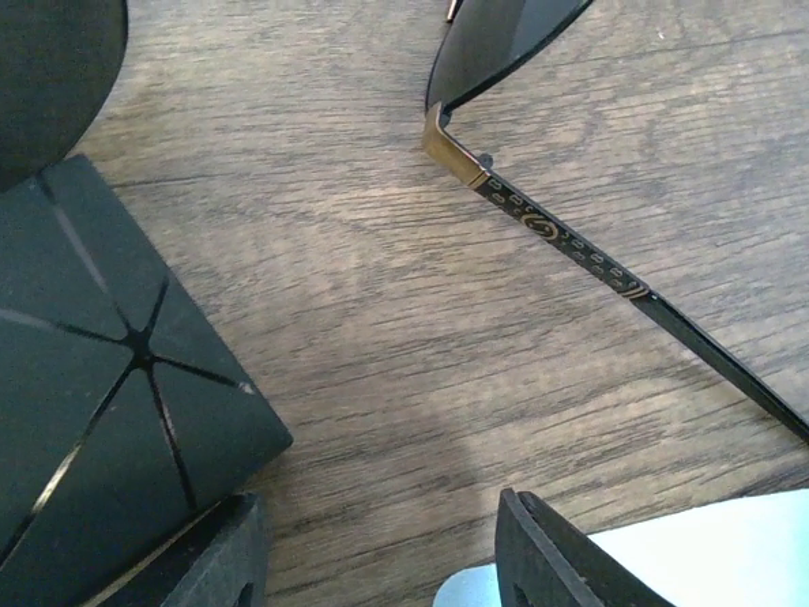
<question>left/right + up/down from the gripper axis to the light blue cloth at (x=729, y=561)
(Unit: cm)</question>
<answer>right 7.6 centimetres, down 2.2 centimetres</answer>
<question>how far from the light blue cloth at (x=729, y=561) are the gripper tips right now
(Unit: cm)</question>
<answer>8.0 centimetres</answer>
